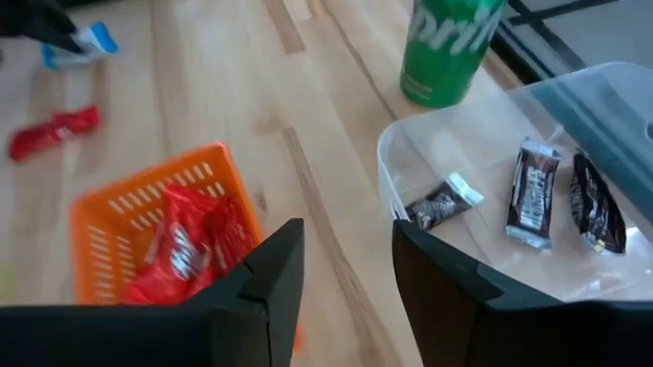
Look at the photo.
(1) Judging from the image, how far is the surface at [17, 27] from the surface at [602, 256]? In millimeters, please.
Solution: It's about 524 mm.
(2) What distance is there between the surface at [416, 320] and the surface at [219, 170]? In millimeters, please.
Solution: I get 203 mm.
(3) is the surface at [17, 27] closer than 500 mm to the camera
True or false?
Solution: True
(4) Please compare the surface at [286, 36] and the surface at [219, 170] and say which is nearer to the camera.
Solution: The surface at [219, 170], by the look of it.
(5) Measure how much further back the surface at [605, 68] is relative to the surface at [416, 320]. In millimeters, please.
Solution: Just about 136 mm.
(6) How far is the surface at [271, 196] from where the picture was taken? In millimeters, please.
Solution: Maybe 281 mm.
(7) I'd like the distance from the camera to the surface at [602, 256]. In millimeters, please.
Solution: Somewhere near 239 mm.
